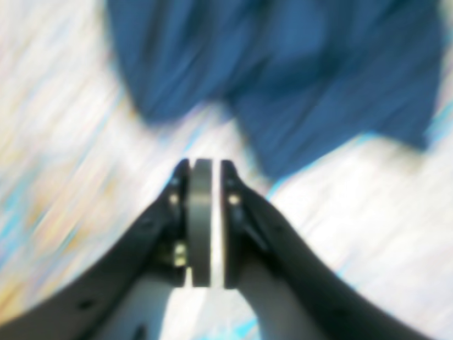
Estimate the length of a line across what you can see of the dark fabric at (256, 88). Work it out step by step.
Actual size ~ 29.2 cm
Edge pixels: (128, 88), (437, 88)
Size in pixels = 437 - 128 = 309 px
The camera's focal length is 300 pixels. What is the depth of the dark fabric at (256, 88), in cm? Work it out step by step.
Depth = focal length * actual size / size in pixels = 300 * 29.2 / 309 = 28.3 cm
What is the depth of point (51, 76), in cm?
28.2
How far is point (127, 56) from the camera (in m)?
0.28
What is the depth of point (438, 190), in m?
0.26
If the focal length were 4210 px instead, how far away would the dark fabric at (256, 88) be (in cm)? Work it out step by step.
Depth = focal length * actual size / size in pixels = 4210 * 29.2 / 309 = 397.8 cm
